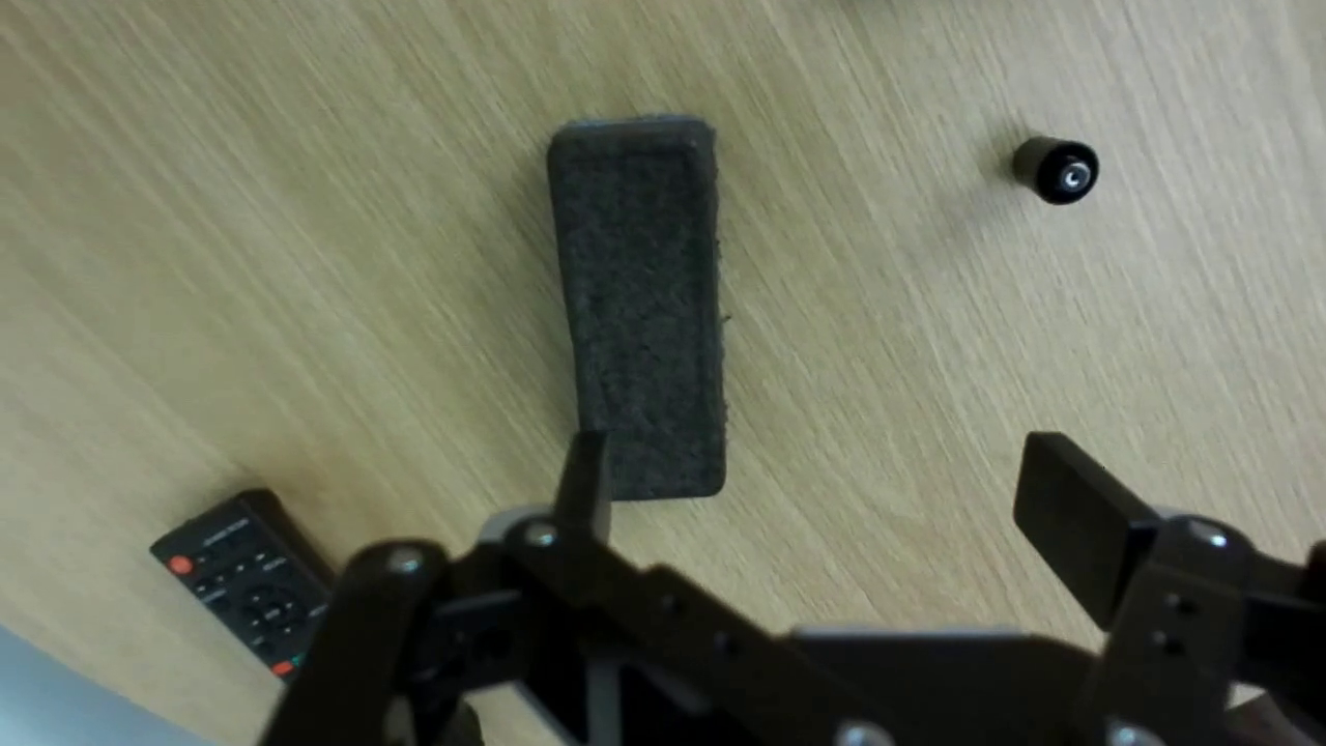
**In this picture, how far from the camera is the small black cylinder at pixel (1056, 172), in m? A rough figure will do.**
~0.22 m.

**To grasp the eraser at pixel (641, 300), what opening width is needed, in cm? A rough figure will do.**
~5 cm.

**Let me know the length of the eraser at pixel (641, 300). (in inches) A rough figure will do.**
~5 in.

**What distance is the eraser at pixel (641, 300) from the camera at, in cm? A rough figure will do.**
~24 cm.

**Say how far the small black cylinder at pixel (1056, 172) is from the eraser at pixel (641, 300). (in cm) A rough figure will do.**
~13 cm.

